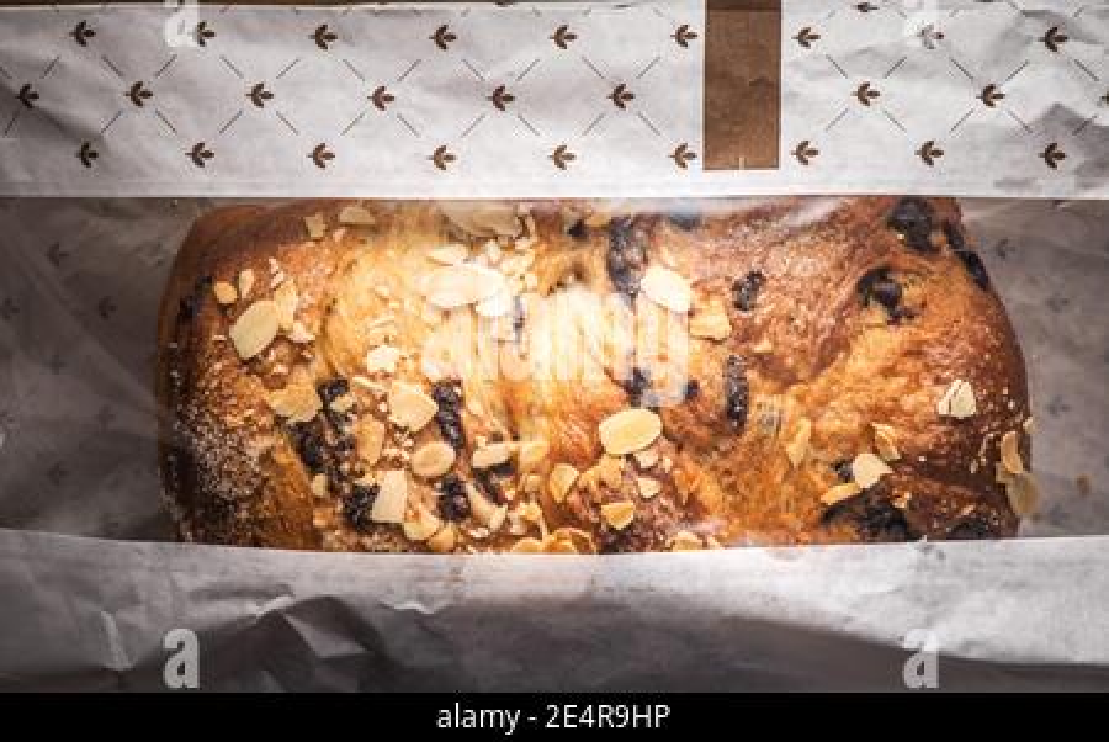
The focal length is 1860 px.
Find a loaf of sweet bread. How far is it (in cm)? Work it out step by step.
Position in the image: (587, 375)
Edge pixels: (158, 375), (1023, 375)
Size in the image = 1023 − 158 = 865 px
Actual size ≈ 22.9 cm
Distance from the camera = focal length × actual size / size in the image = 1860 × 22.9 / 865 = 49.2 cm
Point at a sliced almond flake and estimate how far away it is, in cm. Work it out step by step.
Position in the image: (462, 284)
Edge pixels: (422, 289), (503, 282)
Size in the image = √((503 − 422)² + (289 − 282)²) = 81 px
Actual size ≈ 2.2 cm
Distance from the camera = focal length × actual size / size in the image = 1860 × 2.2 / 81 = 50.5 cm
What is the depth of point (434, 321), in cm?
49.2
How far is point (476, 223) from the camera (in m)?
0.498
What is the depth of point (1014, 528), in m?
0.506
